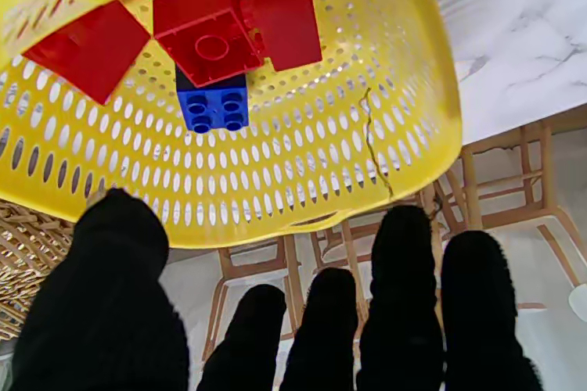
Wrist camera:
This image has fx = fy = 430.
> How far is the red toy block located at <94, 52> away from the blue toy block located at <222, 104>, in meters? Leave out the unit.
0.067
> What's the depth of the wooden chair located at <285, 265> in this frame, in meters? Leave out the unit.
0.686
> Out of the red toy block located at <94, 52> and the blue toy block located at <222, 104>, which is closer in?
red toy block
